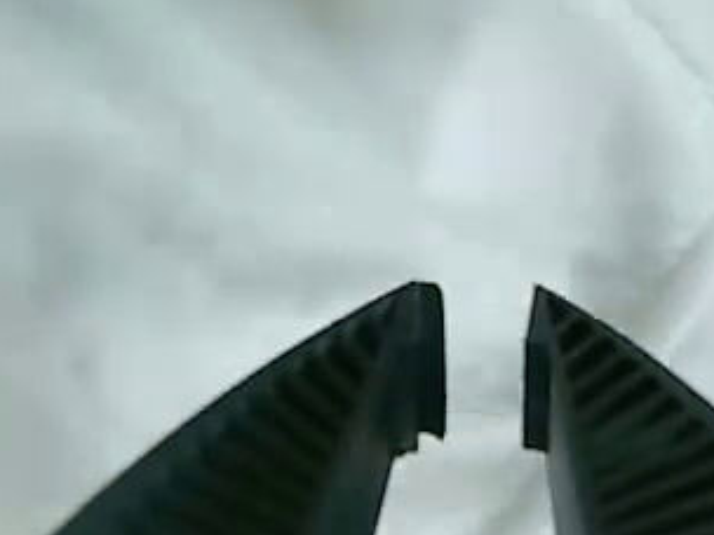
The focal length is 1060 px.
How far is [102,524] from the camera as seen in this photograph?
0.095m

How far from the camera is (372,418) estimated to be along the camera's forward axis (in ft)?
0.371

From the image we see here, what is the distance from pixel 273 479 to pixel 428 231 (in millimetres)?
88

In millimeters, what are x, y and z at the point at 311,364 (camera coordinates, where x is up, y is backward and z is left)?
(-10, -117, 5)

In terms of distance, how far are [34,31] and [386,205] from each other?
2.43 inches

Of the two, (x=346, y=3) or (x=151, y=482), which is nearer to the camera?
(x=151, y=482)

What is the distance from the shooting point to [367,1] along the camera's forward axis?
0.173 m

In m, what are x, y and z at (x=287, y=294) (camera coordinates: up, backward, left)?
(-0.004, -0.184, 0.012)

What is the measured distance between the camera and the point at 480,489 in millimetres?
194

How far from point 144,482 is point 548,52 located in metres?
0.106

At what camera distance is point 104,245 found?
0.181 metres

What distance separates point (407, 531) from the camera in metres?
0.195

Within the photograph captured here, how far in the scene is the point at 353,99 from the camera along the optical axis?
0.176 meters

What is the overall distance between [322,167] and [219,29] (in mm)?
28

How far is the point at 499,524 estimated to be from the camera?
196mm

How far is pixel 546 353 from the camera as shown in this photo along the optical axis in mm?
121

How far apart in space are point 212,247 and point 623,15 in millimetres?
80

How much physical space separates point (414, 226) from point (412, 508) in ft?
0.168

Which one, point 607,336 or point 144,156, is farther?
point 144,156

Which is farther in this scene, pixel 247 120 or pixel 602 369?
pixel 247 120

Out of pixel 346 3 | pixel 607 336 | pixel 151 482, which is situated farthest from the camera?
pixel 346 3

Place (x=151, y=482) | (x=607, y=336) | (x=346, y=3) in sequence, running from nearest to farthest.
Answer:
(x=151, y=482)
(x=607, y=336)
(x=346, y=3)

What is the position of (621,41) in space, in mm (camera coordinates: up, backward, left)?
(39, -176, -45)
